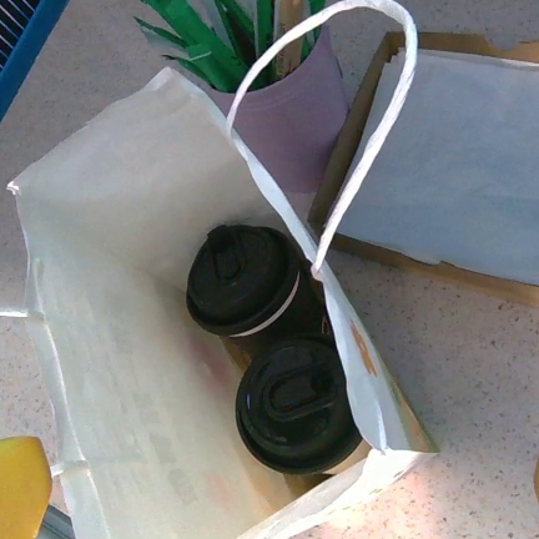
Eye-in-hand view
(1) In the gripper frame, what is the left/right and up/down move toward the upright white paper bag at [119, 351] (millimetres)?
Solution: It's 96 millimetres to the left and 87 millimetres down.
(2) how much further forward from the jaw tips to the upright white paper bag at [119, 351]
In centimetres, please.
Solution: Around 16.3 centimetres forward.
